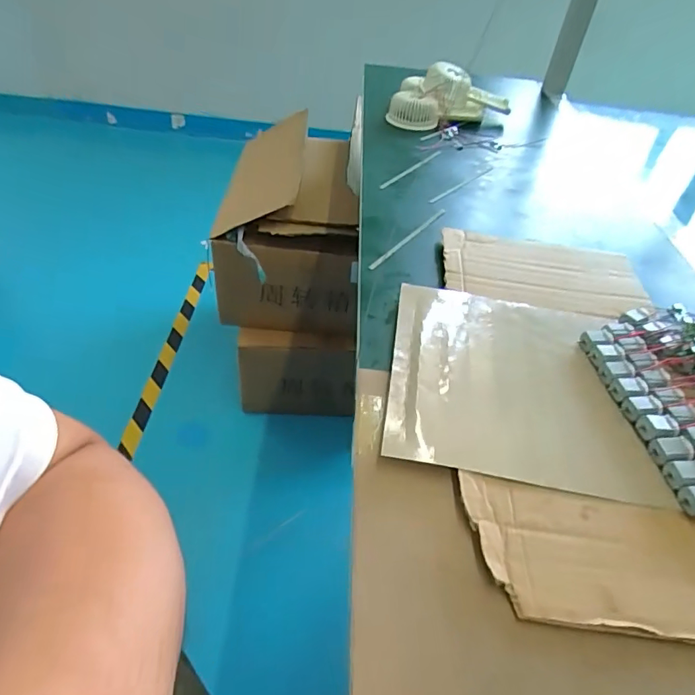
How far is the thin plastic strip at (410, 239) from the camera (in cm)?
57.2
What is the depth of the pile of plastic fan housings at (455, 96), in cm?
85.3
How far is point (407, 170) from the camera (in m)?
0.713
